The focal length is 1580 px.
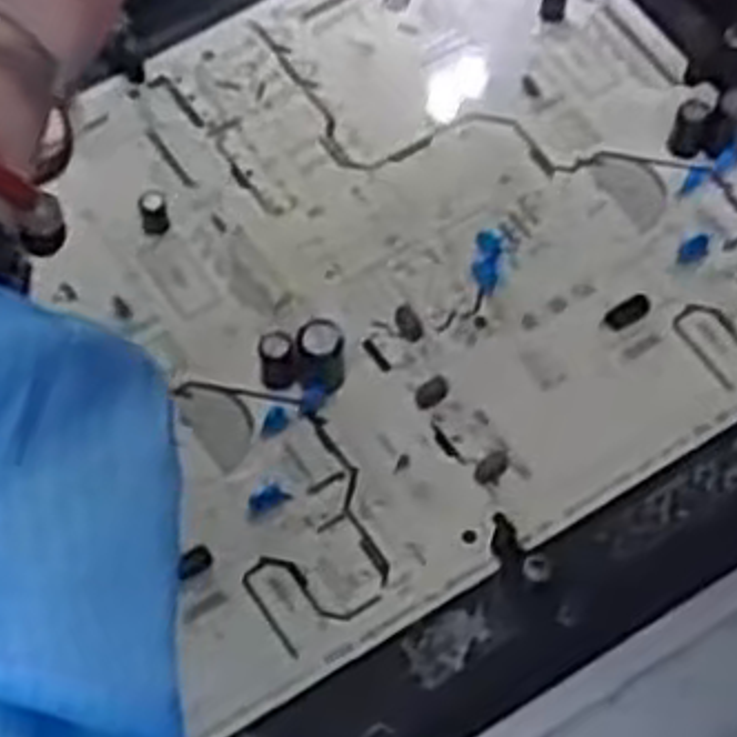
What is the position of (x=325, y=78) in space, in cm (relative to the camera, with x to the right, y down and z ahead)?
(-1.4, -9.0, 50.8)

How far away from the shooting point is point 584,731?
0.389 metres

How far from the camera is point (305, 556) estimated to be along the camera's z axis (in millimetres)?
422

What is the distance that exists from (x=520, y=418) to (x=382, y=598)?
0.067m

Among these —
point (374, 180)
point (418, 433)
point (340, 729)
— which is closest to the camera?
point (340, 729)

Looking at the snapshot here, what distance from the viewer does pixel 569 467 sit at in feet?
1.435

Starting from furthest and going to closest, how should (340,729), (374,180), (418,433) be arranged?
(374,180) > (418,433) > (340,729)

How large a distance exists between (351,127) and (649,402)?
0.417 ft

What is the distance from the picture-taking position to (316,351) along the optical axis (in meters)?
0.435

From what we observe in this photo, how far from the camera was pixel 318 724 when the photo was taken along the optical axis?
1.300ft

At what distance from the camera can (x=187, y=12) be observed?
51.6cm

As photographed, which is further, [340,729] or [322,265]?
[322,265]

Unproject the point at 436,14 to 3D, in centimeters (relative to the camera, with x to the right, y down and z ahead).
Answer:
(2.2, -11.3, 52.3)

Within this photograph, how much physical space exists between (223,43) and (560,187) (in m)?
0.117

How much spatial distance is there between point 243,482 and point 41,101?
6.36 inches

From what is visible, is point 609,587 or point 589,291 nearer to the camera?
point 609,587

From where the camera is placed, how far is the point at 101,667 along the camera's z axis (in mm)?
263

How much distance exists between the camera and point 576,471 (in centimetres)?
43.7

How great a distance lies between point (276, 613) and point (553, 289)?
5.06 inches

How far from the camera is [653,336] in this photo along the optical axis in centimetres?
46.0

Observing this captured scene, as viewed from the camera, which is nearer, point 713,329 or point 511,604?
point 511,604

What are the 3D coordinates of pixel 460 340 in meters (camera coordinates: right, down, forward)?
(0.026, -0.008, 0.459)

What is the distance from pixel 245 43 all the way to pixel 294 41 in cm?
1.5
